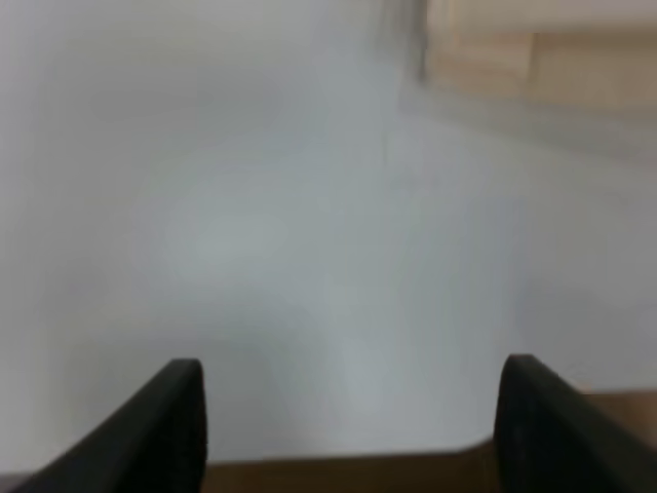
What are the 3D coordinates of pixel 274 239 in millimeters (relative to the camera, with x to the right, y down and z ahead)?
(-30, -2, 350)

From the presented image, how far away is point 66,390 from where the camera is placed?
342mm

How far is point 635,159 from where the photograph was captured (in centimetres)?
35.9

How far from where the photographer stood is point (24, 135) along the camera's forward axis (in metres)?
0.360

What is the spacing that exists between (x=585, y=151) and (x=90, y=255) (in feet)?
0.936

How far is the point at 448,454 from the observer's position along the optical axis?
34.0cm

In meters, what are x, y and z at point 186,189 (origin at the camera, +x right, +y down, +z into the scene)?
(-0.080, -0.030, 0.355)

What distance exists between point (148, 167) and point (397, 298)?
0.523 feet

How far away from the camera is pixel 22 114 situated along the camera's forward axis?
36.3 centimetres

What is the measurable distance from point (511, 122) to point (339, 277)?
0.134 meters

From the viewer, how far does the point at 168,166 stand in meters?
0.357

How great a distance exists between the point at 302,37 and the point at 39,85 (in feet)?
0.509

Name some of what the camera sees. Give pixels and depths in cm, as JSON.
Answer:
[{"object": "bag", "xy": [534, 52], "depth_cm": 35.0}]

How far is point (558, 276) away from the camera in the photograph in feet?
1.151

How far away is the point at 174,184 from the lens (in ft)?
1.166
